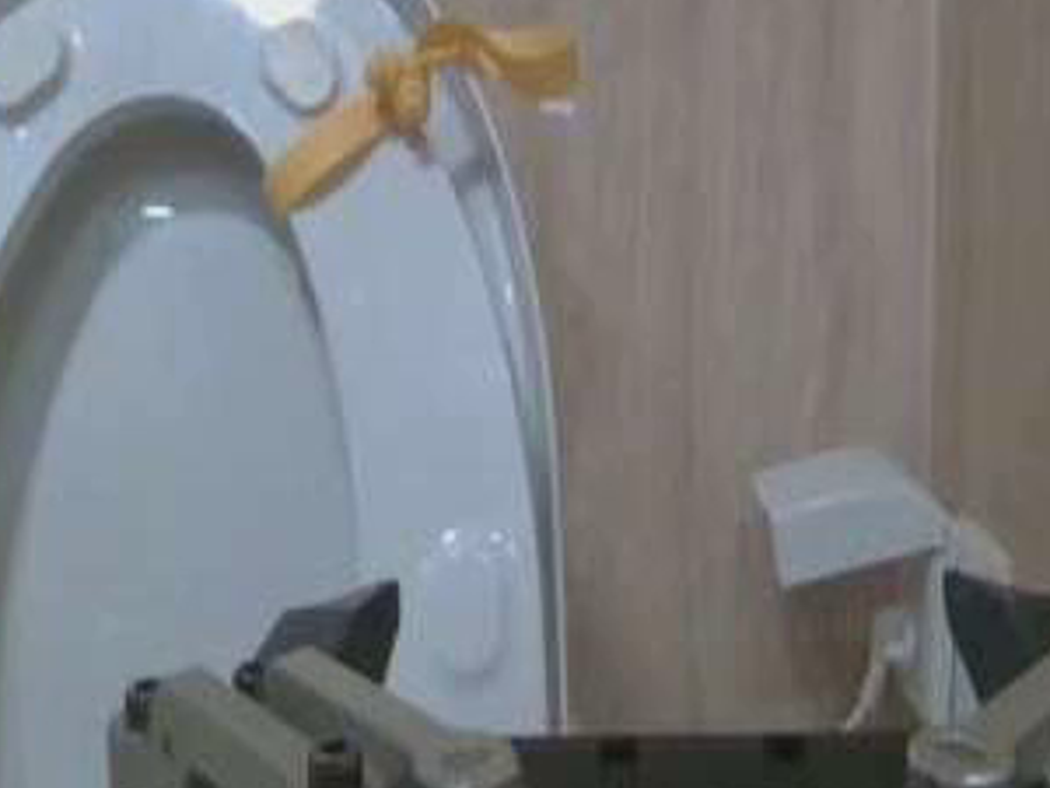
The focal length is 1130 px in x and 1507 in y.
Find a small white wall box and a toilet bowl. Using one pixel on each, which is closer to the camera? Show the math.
Small white wall box: pixel (845, 509), depth ≈ 71.2 cm
Toilet bowl: pixel (50, 415), depth ≈ 53.3 cm
Comparison: 53.3 < 71.2
Closer: toilet bowl
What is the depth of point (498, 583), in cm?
47.3
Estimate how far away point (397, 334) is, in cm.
49.7
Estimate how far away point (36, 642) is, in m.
0.53
